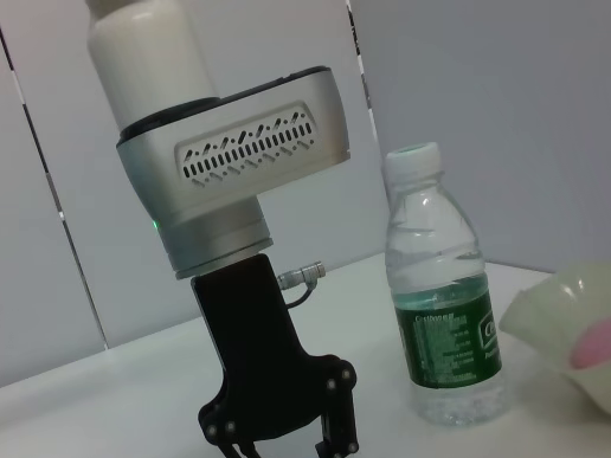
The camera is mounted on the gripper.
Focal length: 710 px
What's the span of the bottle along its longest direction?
Approximately 7.0 in.
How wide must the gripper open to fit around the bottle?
About 2.3 in.
